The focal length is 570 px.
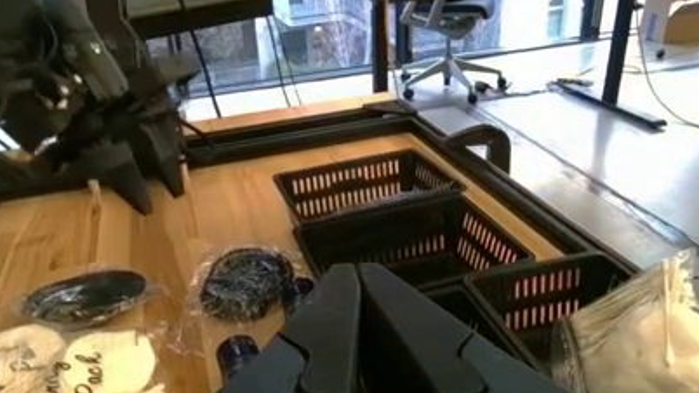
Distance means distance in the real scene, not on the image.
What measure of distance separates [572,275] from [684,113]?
3165mm

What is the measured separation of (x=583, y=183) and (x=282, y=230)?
7.149 feet

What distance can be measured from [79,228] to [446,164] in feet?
1.363

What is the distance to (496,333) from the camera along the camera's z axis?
341 mm

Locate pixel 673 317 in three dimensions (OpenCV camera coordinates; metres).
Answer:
(0.179, 0.067, 0.325)

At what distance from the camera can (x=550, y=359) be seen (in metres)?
0.397

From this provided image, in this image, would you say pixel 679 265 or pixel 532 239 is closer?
pixel 679 265

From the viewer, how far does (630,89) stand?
347.9cm

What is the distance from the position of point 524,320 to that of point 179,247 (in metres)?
0.316

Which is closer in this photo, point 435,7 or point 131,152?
point 131,152

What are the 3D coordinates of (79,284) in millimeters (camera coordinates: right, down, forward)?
(-230, 75, 465)

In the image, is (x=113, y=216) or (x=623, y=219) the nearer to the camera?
(x=113, y=216)

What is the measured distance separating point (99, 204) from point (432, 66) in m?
3.182

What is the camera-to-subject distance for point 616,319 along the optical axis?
36.4cm

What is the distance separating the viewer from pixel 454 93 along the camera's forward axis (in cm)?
360.2

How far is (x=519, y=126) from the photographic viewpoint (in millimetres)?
3086

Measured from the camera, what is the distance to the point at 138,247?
0.539 metres

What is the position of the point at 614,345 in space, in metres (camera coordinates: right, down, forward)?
(0.157, 0.089, 0.348)

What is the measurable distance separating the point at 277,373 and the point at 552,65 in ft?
13.517

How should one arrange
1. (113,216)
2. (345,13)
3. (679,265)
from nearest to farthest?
(679,265), (113,216), (345,13)

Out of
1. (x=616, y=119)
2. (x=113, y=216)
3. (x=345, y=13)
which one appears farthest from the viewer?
(x=345, y=13)

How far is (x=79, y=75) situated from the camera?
0.432 metres

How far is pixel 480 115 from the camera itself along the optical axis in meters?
3.265
